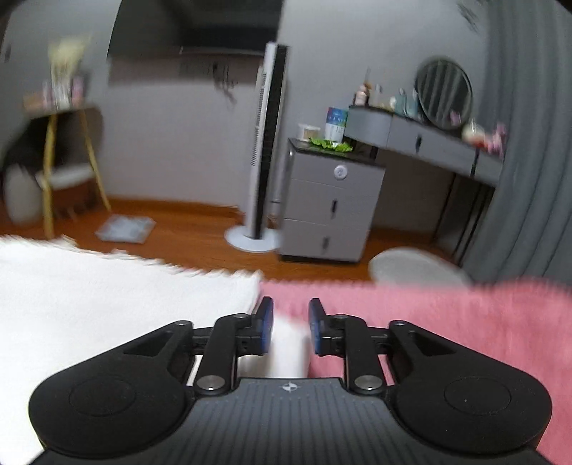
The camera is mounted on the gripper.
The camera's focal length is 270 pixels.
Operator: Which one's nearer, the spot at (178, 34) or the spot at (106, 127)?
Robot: the spot at (178, 34)
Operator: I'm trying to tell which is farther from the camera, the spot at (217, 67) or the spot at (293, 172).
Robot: the spot at (217, 67)
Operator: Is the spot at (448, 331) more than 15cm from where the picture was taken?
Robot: yep
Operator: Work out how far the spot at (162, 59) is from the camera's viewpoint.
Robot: 116.4cm
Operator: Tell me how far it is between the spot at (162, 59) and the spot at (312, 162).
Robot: 112.1cm
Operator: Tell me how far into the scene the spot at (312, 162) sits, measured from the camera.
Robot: 106.1cm
